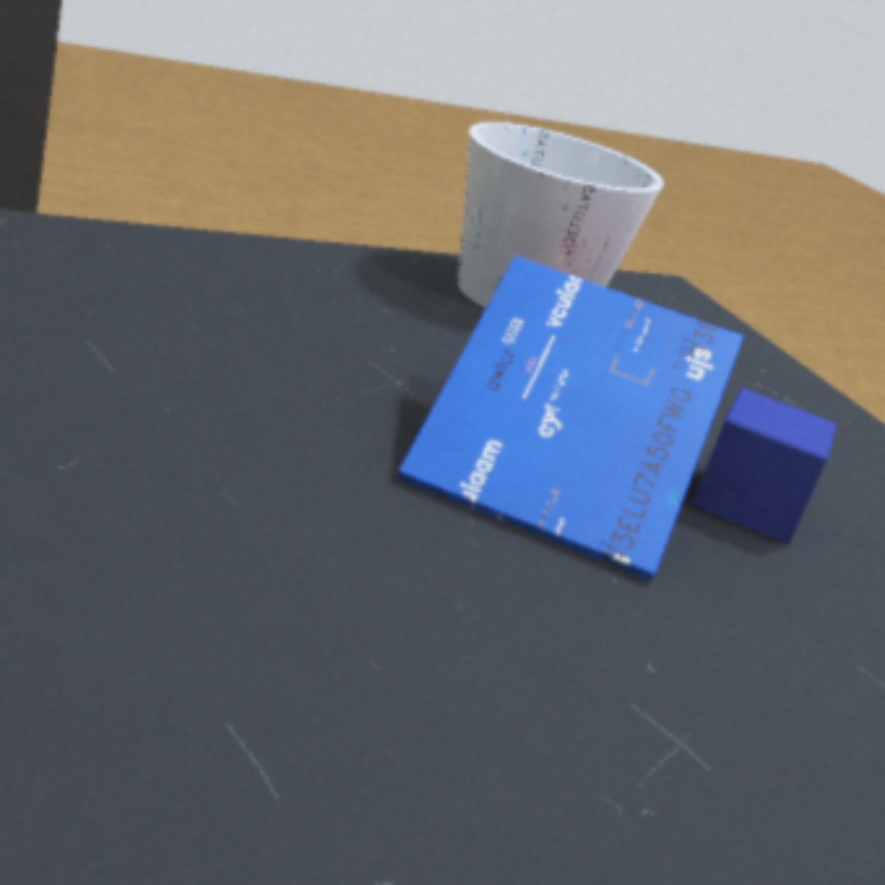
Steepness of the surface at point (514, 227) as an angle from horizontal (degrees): 80
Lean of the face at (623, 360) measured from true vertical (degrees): 57
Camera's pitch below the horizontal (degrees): 26
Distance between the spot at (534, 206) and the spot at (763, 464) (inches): 8
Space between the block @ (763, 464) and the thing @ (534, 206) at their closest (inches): 6
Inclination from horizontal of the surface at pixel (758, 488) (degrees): 90
